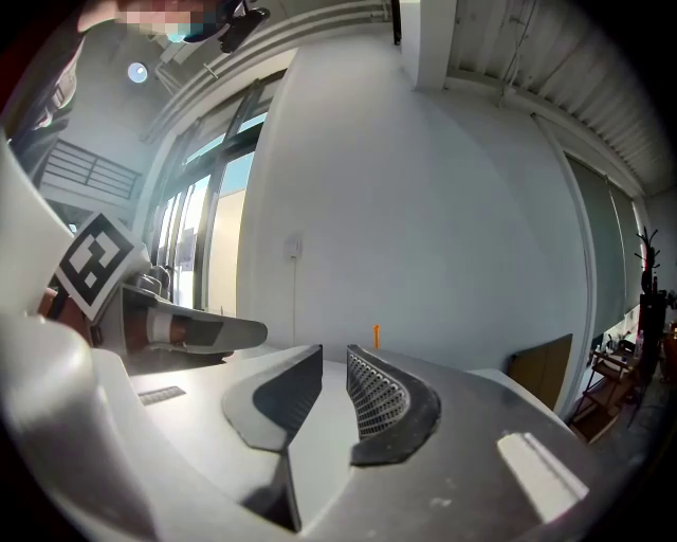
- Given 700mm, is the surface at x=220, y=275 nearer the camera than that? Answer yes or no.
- no
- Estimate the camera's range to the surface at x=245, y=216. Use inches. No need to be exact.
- Roughly 34in from the viewpoint.
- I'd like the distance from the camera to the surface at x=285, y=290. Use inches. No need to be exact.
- Its depth is about 31in.
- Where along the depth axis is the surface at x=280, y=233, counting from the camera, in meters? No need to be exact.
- It's about 0.81m away.
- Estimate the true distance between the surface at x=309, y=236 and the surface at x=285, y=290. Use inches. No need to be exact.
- Looks like 12in.
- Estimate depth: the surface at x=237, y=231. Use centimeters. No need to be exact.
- Roughly 129cm from the viewpoint.
